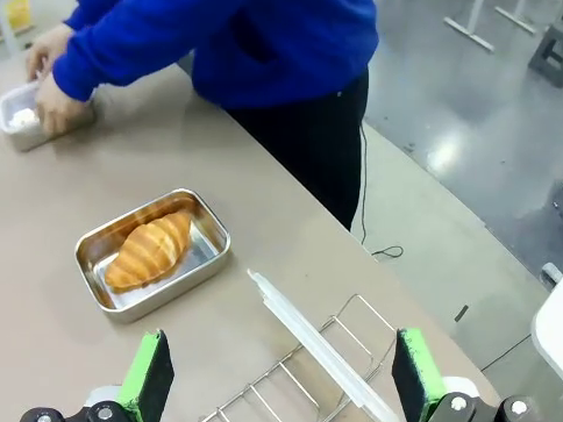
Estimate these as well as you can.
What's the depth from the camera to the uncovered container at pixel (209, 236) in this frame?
approximately 57.7 centimetres
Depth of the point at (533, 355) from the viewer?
approximately 137.5 centimetres
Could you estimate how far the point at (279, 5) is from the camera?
approximately 57.2 centimetres
